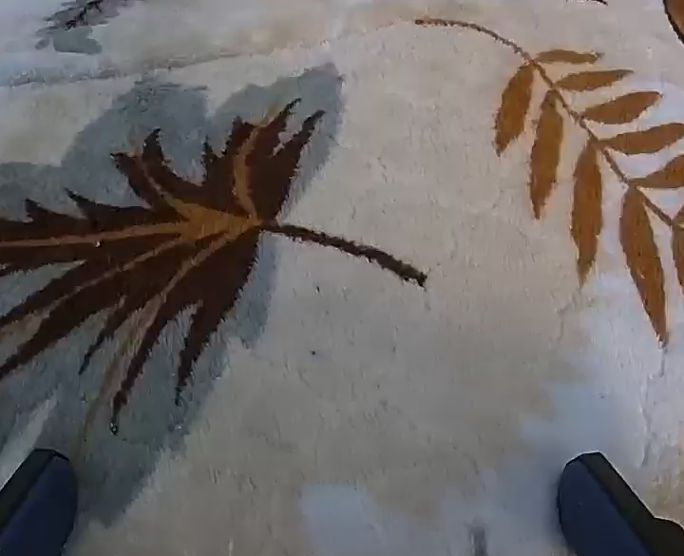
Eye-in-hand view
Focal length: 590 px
Measure point (203, 442) to point (103, 369), straight line. Give it in centimetres.
2.9
Give me the range from the camera to point (43, 203). Give it in centimetres.
14.6
Pick the nearer of point (666, 18) and point (626, 389).
point (626, 389)
Report the depth difference of point (314, 144) with respect to point (103, 369). Give it in centimetres.
4.7
